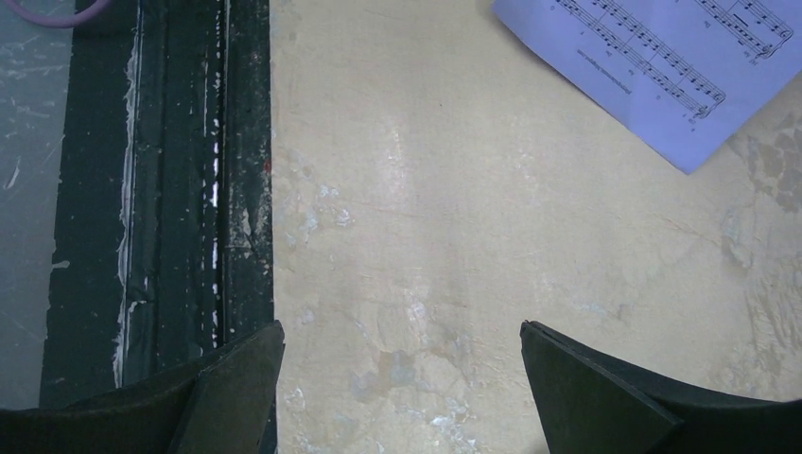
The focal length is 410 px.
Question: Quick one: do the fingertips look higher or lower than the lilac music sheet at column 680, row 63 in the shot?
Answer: lower

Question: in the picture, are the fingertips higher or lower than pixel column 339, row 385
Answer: higher

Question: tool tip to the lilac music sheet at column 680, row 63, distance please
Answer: 0.308 m

